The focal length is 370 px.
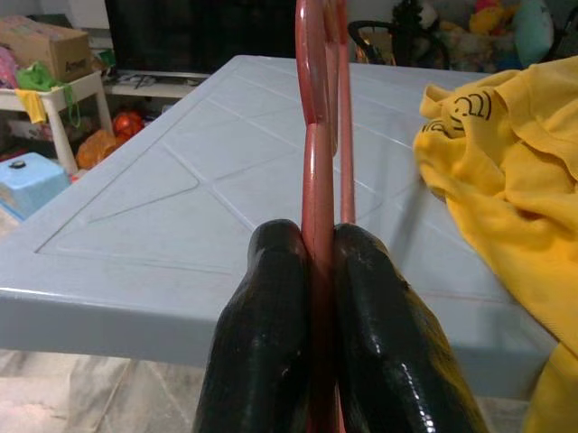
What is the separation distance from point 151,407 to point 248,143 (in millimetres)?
779

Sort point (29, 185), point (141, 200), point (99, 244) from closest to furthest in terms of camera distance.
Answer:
point (99, 244)
point (141, 200)
point (29, 185)

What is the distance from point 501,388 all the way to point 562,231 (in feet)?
0.342

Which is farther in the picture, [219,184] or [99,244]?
[219,184]

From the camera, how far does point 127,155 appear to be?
31.1 cm

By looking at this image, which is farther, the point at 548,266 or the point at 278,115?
the point at 278,115

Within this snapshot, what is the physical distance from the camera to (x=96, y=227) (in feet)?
0.720

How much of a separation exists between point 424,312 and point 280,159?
11.11 inches

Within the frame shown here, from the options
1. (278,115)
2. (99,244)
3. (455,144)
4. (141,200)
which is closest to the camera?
(99,244)

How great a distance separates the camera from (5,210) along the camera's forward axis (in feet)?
4.917

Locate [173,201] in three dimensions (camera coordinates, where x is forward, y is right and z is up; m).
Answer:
(0.255, -0.083, 0.010)

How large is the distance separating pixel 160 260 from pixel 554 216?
23.0 cm

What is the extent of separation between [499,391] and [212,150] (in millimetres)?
280

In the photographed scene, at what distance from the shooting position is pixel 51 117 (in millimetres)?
1635

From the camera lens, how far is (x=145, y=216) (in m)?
0.236

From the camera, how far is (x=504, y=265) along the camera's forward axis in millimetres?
211

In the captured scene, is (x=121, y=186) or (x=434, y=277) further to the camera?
(x=121, y=186)

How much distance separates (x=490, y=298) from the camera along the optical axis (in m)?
0.199

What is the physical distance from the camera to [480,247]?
23.1 centimetres

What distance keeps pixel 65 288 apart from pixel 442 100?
13.25 inches

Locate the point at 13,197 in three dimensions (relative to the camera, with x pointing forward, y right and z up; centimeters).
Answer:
(139.3, -107.1, 7.1)

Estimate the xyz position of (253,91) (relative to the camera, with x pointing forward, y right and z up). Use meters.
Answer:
(0.545, -0.060, 0.184)

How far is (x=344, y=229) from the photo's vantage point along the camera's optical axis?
8.7cm
